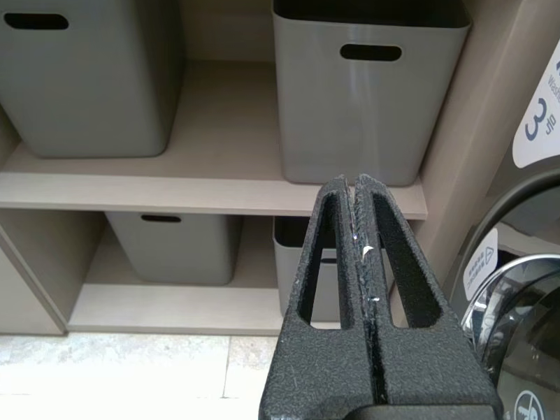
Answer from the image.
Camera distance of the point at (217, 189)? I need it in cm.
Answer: ~78.7 cm
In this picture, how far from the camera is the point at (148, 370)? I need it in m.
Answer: ~1.032 m
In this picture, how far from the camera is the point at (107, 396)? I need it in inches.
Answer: ~39.2 in
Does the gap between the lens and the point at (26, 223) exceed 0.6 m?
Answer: Yep
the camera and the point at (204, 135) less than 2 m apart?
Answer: Yep
